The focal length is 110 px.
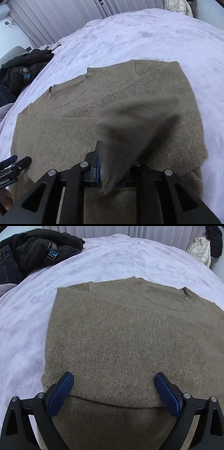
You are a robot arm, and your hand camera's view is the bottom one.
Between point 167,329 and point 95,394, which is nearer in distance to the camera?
point 95,394

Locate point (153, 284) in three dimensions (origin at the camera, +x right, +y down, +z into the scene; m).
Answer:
(0.095, -0.125, 0.208)

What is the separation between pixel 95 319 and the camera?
0.144 metres

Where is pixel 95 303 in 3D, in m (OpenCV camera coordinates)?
(-0.026, -0.056, 0.161)

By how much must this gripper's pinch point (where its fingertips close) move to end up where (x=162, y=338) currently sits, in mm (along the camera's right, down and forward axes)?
(66, -42, 2)

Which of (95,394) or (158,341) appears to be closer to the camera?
(95,394)

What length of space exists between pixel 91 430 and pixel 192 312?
0.257m

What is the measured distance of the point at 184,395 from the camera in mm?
62

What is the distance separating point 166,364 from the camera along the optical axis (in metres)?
0.111

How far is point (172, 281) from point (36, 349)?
0.342 meters

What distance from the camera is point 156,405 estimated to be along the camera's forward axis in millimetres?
89

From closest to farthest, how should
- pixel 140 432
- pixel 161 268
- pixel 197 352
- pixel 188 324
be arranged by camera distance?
1. pixel 140 432
2. pixel 197 352
3. pixel 188 324
4. pixel 161 268

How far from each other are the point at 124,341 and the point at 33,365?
132 mm

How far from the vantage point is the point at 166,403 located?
0.071 metres

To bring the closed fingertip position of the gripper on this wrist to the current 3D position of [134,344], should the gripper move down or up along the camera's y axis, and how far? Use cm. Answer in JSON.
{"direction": "up", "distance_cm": 3.4}

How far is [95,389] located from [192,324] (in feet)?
0.602

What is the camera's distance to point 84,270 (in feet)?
0.822

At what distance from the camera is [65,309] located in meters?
0.152

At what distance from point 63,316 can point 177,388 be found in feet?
0.544

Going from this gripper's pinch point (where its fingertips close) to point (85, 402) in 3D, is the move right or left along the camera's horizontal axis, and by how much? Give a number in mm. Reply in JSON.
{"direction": "left", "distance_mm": 30}

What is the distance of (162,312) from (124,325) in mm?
74

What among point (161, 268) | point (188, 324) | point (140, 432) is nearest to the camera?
point (140, 432)

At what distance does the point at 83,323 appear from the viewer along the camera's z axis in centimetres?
13.9

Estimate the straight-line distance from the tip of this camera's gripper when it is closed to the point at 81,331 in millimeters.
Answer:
65

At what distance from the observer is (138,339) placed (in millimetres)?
128

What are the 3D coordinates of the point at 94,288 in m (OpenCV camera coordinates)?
(-0.033, -0.094, 0.183)
